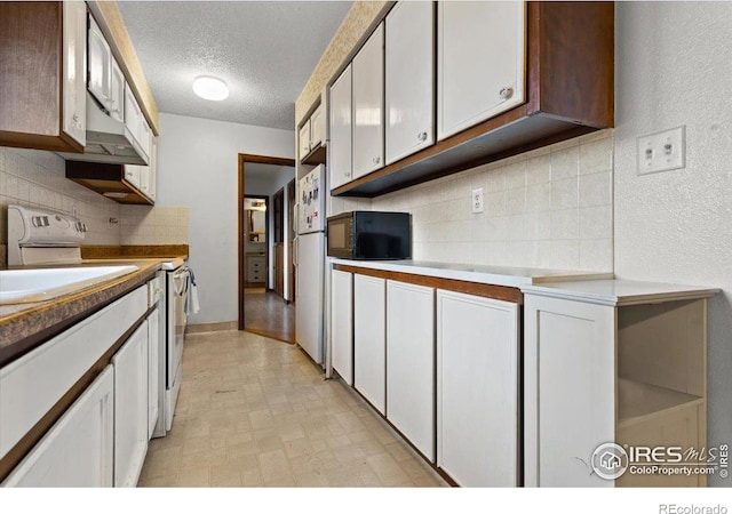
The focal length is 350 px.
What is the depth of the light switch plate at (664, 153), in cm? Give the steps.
Opposite edges: (684, 125), (638, 174)
Actual size ≈ 19.1 cm
Size in the image = √((684 - 638)² + (174 - 125)²) = 67 px
Depth = focal length · actual size / size in the image = 350 · 19.1 / 67 = 99.8 cm
